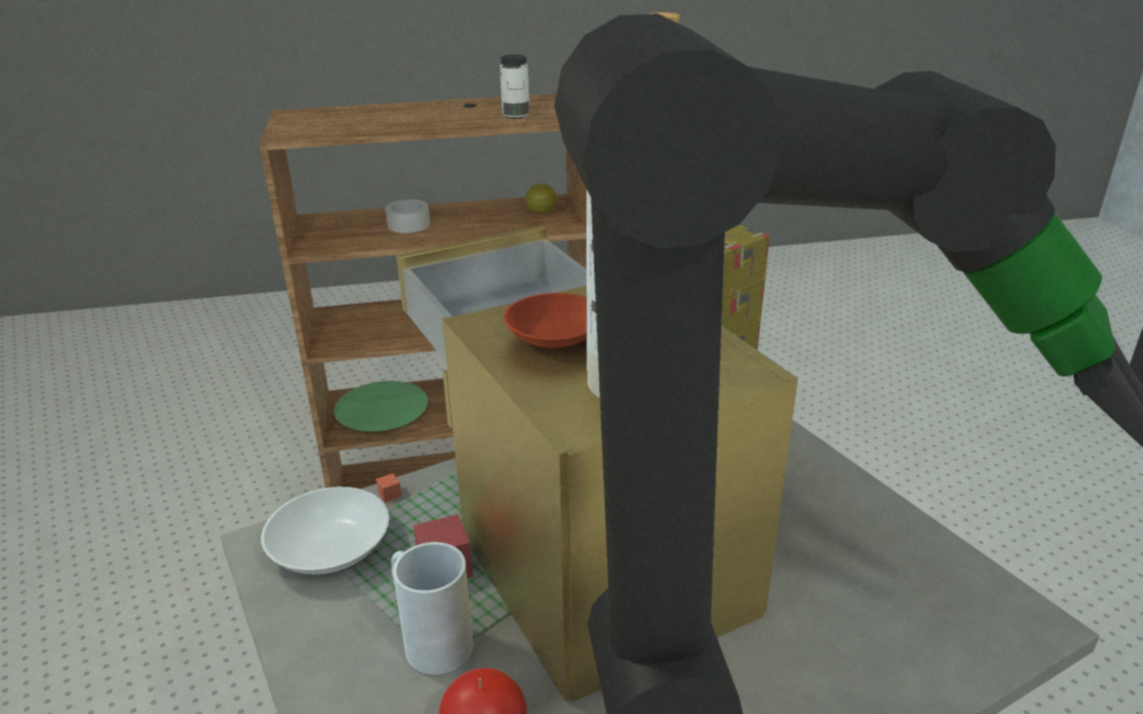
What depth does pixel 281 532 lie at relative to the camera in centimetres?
104.7

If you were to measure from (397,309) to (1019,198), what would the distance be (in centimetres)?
198.8

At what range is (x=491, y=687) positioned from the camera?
784 mm

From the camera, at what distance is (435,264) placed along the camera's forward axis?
111.3cm

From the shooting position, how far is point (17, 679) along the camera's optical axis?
2.01 metres

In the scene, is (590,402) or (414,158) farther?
(414,158)

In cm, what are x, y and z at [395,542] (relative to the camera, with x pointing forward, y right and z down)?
(105.6, -21.2, 22.3)

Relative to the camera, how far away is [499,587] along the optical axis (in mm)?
970

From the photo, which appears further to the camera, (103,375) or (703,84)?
(103,375)

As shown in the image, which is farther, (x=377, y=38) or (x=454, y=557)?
(x=377, y=38)

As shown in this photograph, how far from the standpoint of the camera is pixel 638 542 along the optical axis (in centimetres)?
55.3

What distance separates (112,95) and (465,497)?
3.01 m

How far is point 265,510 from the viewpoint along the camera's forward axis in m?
2.52

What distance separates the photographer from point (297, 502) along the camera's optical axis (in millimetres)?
1075

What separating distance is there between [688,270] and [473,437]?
50.5 centimetres

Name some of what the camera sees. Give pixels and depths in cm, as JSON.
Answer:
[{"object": "block", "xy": [388, 487], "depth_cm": 111.7}, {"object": "bowl", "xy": [548, 319], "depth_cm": 90.2}]

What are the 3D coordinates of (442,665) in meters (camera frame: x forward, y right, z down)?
(0.879, -0.129, 0.309)

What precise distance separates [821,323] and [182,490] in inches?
93.31
